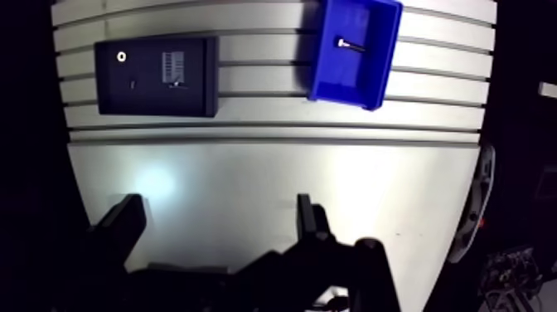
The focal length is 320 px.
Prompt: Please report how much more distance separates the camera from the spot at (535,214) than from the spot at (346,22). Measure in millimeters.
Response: 1288 millimeters

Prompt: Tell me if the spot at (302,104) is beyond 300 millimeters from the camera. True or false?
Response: true

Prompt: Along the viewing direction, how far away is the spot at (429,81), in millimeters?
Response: 475 millimeters

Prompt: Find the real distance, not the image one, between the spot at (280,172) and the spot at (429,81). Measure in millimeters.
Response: 300 millimeters

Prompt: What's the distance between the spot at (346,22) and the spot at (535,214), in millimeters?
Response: 2293 millimeters

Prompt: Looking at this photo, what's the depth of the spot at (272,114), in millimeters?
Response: 508 millimeters

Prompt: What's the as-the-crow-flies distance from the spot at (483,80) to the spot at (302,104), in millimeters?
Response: 341 millimeters

